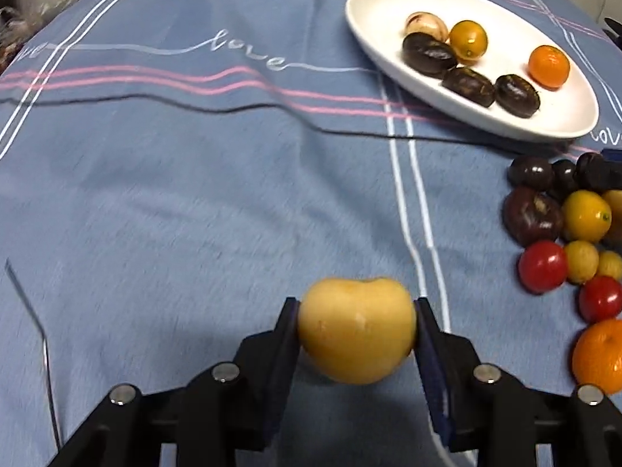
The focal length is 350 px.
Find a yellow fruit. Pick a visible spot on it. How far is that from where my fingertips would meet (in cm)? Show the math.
Where the fingertips would meet: pixel (353, 308), depth ≈ 13.1 cm
Yellow fruit: pixel (356, 329), depth ≈ 9.7 cm
Forward = object depth - fingertip depth = 9.7 - 13.1 = -3.4 cm
Right of the fingertips ≈ 0.1 cm
Down from the fingertips ≈ -0.2 cm
Straight-line distance = √(forward² + right² + down²) = √((-3.4)² + 0.1² + (-0.2)²) = 3.4 cm
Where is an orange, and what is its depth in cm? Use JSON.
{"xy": [548, 64], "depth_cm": 28.9}
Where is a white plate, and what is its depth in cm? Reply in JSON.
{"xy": [378, 10], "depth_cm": 30.6}
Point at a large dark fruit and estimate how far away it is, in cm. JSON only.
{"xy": [532, 217], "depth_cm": 19.6}
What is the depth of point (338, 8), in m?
0.319
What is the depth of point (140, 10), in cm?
27.1
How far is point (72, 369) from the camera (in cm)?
11.3
